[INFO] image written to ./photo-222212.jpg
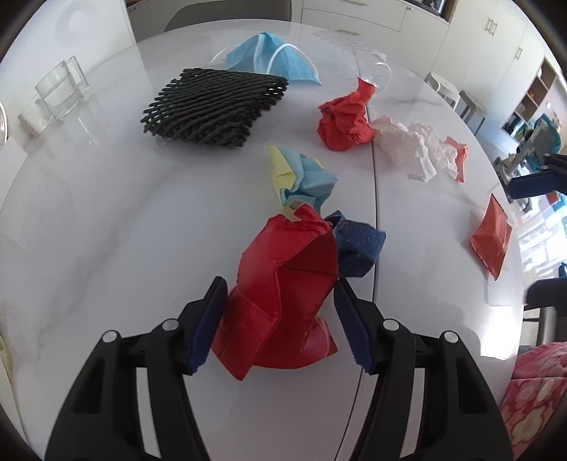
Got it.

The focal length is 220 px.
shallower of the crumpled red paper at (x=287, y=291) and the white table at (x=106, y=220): crumpled red paper
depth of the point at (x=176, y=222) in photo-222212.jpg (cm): 15.1
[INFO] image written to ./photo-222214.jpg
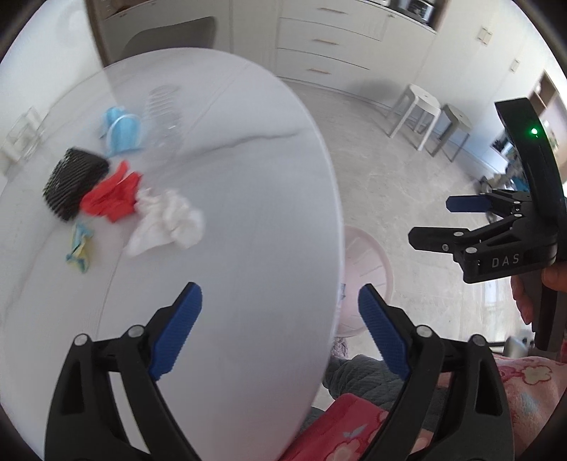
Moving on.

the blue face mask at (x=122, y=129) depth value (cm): 24.5
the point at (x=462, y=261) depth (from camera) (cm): 9.2
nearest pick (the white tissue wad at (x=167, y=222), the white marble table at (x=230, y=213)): white tissue wad
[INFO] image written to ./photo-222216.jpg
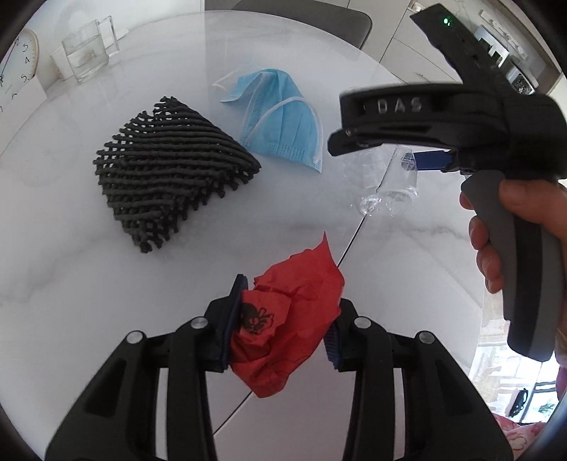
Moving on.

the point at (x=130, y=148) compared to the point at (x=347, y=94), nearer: point at (x=347, y=94)
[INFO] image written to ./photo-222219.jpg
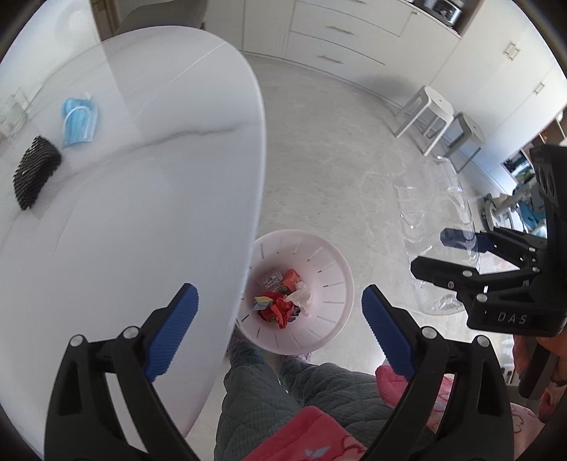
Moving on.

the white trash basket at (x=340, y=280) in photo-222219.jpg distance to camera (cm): 46.2
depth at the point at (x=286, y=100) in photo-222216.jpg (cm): 16.4
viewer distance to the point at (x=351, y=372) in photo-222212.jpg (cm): 11.4
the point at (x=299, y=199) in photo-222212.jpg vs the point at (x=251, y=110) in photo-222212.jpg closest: point at (x=299, y=199) in photo-222212.jpg
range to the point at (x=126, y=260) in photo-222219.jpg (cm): 17.7
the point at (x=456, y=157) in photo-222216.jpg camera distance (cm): 13.3
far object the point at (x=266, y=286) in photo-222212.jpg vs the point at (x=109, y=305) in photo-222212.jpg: point at (x=109, y=305) in photo-222212.jpg
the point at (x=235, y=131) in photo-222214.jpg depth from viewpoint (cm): 29.0
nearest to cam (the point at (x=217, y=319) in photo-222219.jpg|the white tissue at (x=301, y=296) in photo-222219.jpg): point at (x=217, y=319) in photo-222219.jpg
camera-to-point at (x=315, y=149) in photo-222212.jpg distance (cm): 18.2
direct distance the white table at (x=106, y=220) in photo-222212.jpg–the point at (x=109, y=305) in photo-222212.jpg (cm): 7.6
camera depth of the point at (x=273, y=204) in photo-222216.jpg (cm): 17.8
